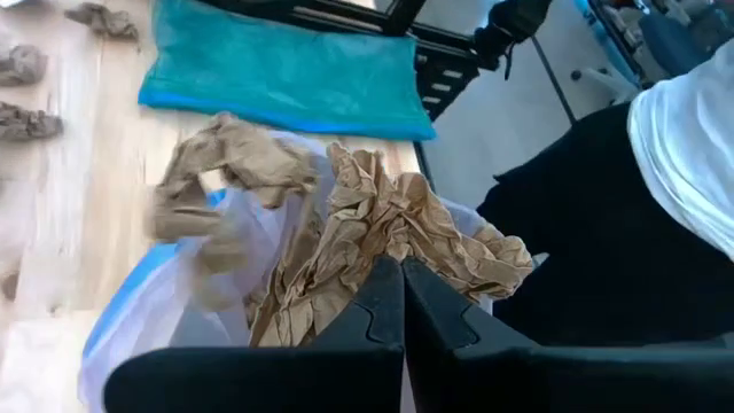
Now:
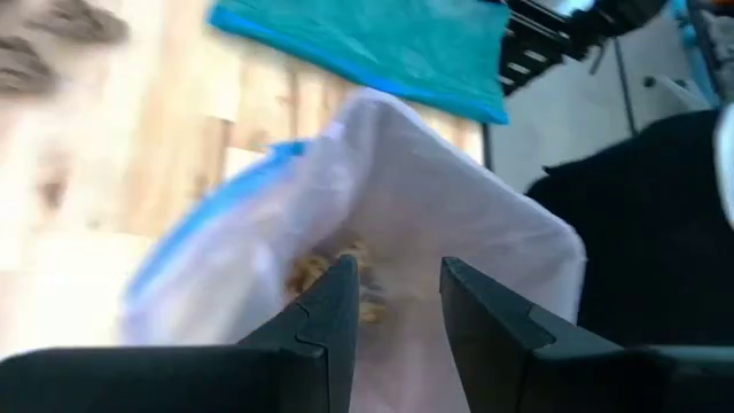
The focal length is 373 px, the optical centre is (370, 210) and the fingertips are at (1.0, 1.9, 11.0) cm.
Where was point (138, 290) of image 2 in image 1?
[90, 347]
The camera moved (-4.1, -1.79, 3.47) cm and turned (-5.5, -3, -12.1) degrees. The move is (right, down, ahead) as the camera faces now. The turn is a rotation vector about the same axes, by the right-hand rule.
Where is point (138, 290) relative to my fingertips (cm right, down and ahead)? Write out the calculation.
Same point in image 1: (90, 347)
Lens distortion: small
Without the rotation = (90, 347) rotated by (5.5, 3, 12.1) degrees = (108, 248)
Disparity in y = 248 - 290 = -42 px
Pixels from centre = 248 - 210 = 38 px
Depth = (focal length · move down - pixels from centre · move ahead) / disparity = (373 · (-1.79) - 38 · 3.47) / (-42) = (-667.67 - 131.86) / (-42) = -799.53 / (-42) = 19.0 cm
Right of the camera ≈ -12.0 cm
Down from the camera ≈ 4.1 cm
Offset = (right, down, depth) - fingertips = (-12.0, 4.1, 19.0) - (1.0, 1.9, 11.0) = (-13.0, 2.2, 8.0) cm
Would the fingertips close on that exact spot? no
